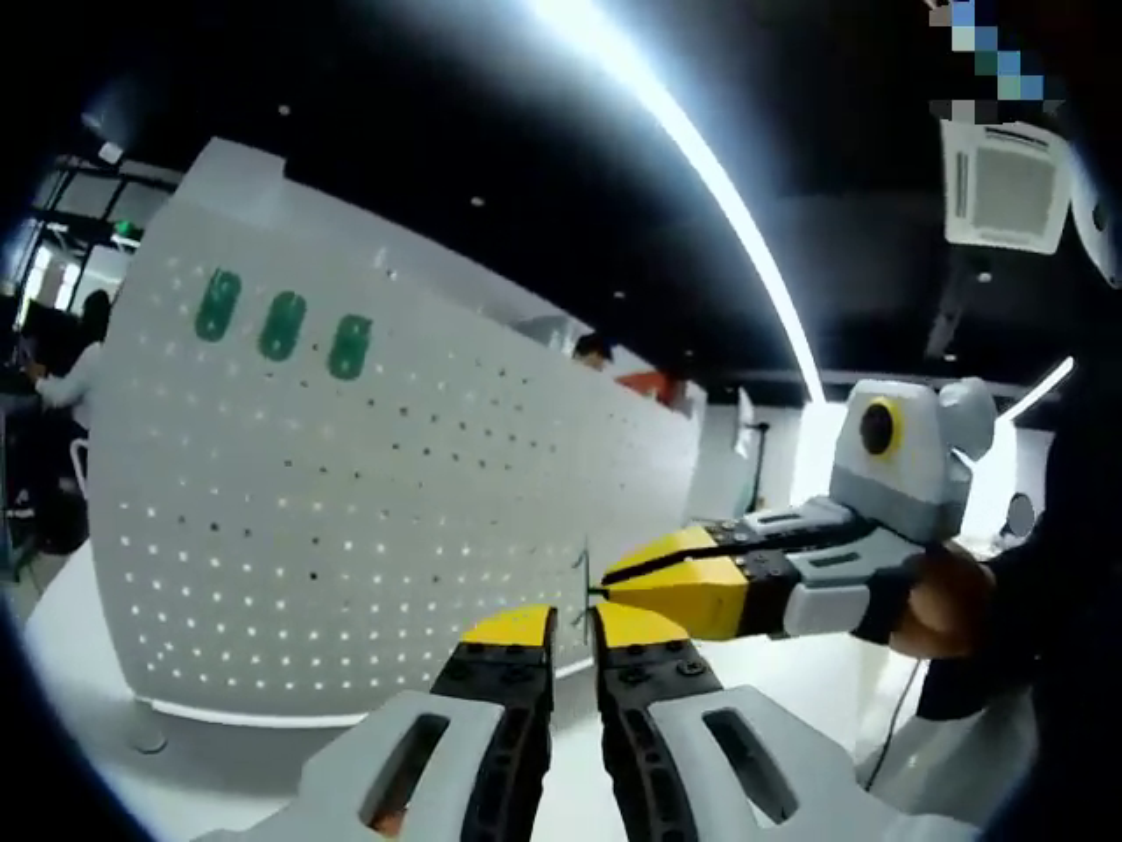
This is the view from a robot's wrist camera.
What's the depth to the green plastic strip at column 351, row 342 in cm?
21.7 centimetres.
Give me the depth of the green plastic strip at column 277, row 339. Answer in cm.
17.9 centimetres.
